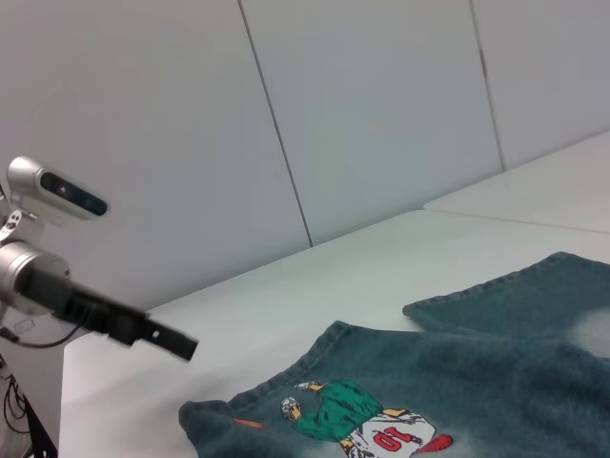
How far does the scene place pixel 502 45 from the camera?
102.1 cm

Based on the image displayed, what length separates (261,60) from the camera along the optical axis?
2.904 feet

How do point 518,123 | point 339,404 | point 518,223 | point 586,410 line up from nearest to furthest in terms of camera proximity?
point 586,410, point 339,404, point 518,223, point 518,123

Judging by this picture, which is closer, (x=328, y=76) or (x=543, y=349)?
(x=543, y=349)

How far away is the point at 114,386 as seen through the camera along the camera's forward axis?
630 mm

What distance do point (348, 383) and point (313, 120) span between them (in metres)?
0.548

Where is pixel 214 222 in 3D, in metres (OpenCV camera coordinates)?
(-0.151, -0.012, 0.906)

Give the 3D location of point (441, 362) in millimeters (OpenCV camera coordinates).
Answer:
(99, 100, 439)

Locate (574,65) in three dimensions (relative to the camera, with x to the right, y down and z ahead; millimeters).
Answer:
(488, -305, 1079)

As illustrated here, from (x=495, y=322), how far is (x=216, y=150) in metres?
0.530

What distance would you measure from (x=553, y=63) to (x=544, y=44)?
0.039m

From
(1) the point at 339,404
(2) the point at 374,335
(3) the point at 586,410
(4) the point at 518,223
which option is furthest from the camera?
(4) the point at 518,223

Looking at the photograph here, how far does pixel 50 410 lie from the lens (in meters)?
0.886

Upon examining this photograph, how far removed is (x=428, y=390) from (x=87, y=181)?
0.605 metres

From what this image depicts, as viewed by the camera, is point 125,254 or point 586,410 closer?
point 586,410

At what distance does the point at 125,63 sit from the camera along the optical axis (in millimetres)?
822

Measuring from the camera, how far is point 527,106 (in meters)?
1.060

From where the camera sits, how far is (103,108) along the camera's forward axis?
2.700 ft

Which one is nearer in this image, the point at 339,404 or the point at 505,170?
the point at 339,404

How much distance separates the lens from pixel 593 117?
1114 millimetres

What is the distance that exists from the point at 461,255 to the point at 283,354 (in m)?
0.262

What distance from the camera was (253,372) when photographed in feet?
1.826

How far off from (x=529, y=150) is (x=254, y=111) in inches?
20.74
